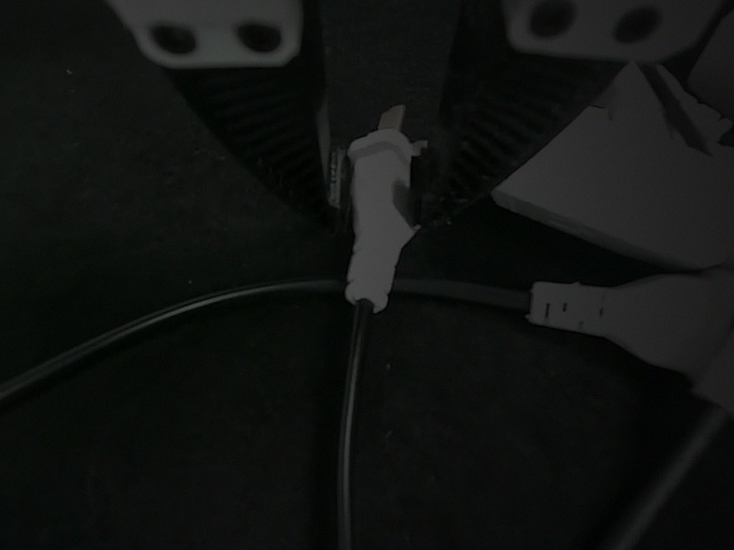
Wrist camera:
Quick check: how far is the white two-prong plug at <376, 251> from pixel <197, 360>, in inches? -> 1.8 in
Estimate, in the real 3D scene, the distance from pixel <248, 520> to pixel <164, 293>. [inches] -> 2.1 in
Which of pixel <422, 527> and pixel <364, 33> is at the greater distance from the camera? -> pixel <364, 33>
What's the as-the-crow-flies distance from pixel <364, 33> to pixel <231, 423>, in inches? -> 5.1 in
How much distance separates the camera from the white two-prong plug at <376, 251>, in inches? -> 4.5 in
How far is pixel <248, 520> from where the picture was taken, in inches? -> 3.8 in
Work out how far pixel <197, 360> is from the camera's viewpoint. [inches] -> 4.4 in
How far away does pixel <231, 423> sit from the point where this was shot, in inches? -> 4.1 in
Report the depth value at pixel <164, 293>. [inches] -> 4.7 in
